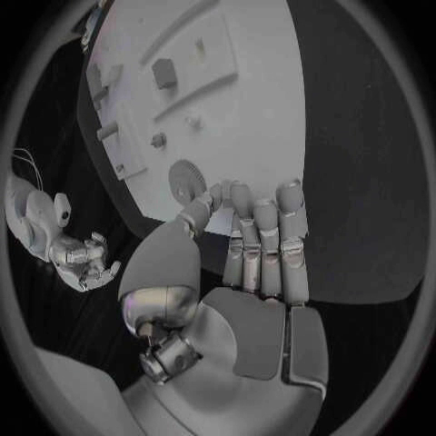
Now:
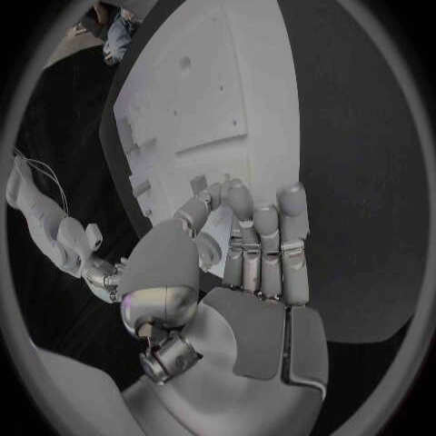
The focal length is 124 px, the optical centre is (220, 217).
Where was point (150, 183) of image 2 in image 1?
[119, 126]
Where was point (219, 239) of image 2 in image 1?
[200, 163]
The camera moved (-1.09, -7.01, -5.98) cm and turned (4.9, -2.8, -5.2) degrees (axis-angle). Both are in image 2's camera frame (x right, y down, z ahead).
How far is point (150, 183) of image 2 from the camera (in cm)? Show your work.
Match in image 1: (119, 126)
Lens distortion: too large to triangulate
Depth ≈ 21.8 cm
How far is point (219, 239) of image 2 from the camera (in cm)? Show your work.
Match in image 1: (200, 163)
Lens distortion: too large to triangulate
Depth ≈ 20.6 cm
